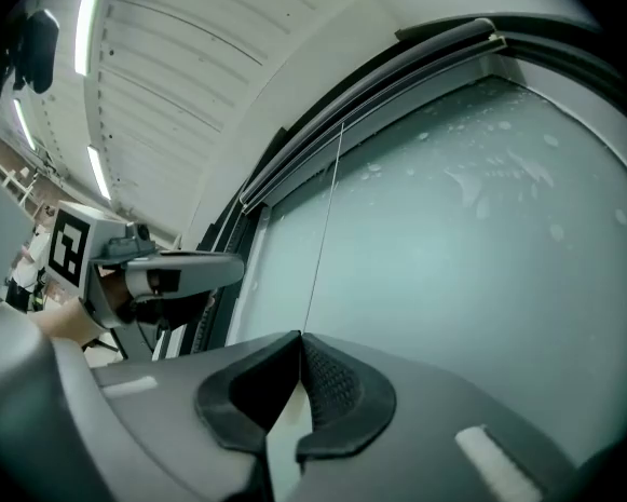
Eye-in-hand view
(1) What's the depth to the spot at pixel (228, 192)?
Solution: Roughly 1.95 m.
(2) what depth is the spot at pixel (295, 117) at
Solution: Roughly 1.11 m.
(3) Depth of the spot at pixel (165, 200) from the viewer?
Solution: Roughly 2.32 m.
